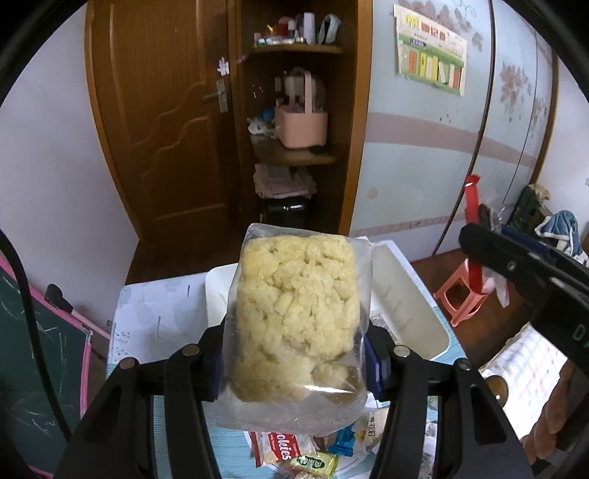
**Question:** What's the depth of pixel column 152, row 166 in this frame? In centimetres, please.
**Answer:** About 111.9 cm

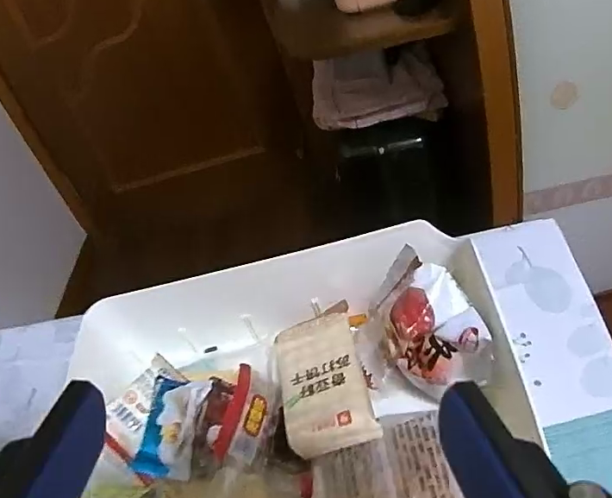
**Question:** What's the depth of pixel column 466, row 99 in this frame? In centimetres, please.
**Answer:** About 86.1 cm

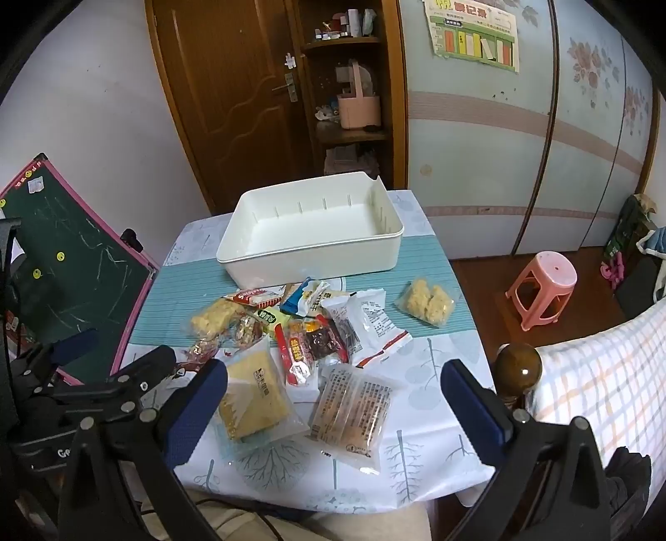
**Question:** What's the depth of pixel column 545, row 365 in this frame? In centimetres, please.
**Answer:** About 39.5 cm

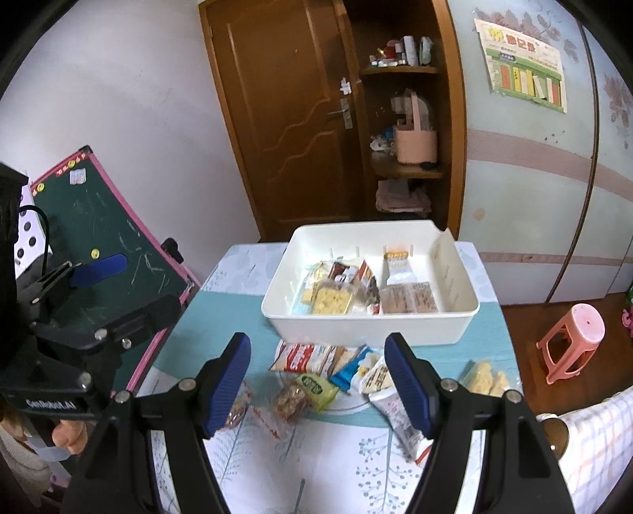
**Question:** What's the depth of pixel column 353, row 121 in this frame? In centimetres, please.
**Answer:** About 120.8 cm

